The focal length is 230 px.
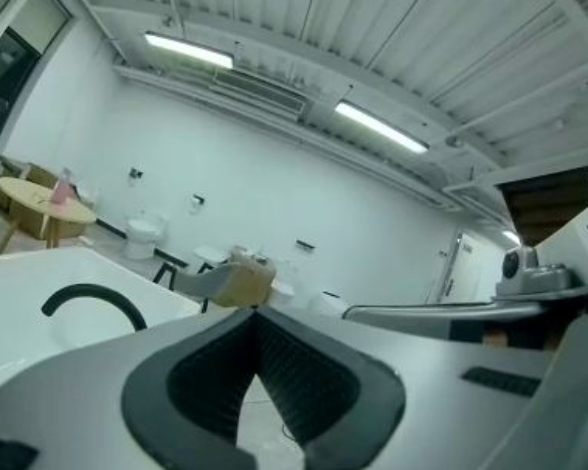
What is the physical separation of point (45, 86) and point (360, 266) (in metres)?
4.964

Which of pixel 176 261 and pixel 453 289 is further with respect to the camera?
pixel 453 289

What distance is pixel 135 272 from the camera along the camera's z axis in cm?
222.6

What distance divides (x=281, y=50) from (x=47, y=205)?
214.7 centimetres

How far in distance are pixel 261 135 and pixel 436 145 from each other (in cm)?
239.0

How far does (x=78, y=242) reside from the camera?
193.1cm

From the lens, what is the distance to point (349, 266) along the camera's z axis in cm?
369.8

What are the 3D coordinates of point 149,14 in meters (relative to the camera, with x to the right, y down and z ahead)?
(-1.371, -2.216, 1.455)

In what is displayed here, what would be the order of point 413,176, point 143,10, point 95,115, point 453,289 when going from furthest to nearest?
point 453,289 > point 413,176 > point 95,115 > point 143,10

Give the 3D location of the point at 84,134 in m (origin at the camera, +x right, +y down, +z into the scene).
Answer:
(-3.043, -1.423, 2.402)

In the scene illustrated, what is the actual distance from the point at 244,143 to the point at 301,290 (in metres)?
2.357

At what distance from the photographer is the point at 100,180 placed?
2747 millimetres

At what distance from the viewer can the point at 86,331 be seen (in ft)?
2.671

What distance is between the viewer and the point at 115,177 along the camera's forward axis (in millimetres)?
2811

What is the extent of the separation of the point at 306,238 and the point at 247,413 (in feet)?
8.379

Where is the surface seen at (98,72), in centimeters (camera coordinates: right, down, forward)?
(-269.8, -227.1, 210.6)

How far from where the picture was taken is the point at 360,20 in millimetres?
1401

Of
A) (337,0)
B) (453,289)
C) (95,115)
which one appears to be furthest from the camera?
(453,289)

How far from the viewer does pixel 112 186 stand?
2.809 meters

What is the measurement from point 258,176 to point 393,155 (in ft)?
6.849

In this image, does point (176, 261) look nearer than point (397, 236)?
Yes

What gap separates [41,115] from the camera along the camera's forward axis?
5.119 ft
